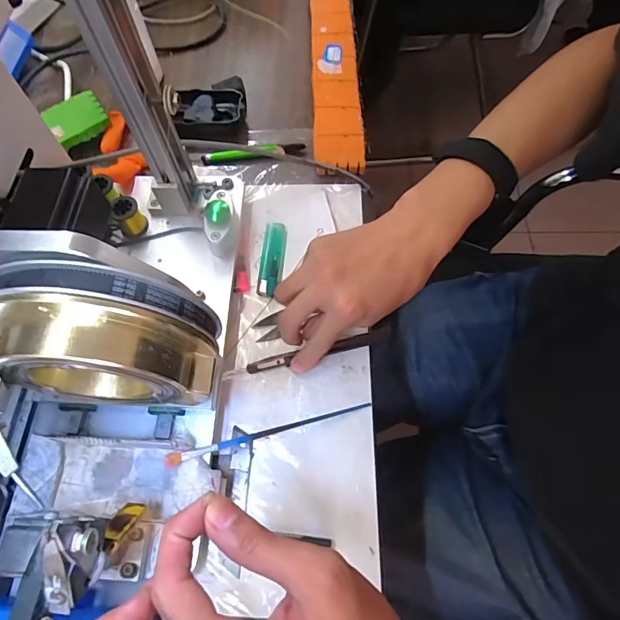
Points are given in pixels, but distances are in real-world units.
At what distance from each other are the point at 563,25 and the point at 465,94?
502 mm

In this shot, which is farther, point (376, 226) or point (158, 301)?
point (376, 226)

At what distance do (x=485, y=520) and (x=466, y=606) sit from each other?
78 millimetres

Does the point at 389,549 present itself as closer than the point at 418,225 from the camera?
No

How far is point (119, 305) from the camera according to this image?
0.183 m

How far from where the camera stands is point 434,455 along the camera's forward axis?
49.3 cm

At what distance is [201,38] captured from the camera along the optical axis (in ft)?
1.822

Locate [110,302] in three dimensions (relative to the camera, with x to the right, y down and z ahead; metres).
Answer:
(-0.086, -0.004, 0.182)

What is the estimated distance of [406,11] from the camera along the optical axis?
90.5 centimetres

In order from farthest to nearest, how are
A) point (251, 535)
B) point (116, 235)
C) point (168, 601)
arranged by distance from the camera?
point (116, 235), point (251, 535), point (168, 601)

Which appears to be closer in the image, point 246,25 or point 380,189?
point 246,25

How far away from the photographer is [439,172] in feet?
1.123

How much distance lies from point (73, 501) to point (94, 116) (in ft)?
1.295

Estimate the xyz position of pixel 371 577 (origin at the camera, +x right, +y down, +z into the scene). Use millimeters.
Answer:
(43, 187, 316)

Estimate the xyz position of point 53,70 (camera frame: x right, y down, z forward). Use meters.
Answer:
(-0.337, -0.315, 0.535)

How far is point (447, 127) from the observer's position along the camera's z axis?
1.297 metres

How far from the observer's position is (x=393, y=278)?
12.63 inches

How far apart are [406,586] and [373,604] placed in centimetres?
27.8

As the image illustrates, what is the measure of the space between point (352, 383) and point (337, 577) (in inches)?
7.69

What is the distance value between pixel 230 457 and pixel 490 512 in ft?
0.872

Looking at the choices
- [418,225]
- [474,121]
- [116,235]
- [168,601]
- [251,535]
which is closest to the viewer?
[168,601]

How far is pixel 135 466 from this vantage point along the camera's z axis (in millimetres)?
325

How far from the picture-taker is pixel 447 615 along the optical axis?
0.434 metres
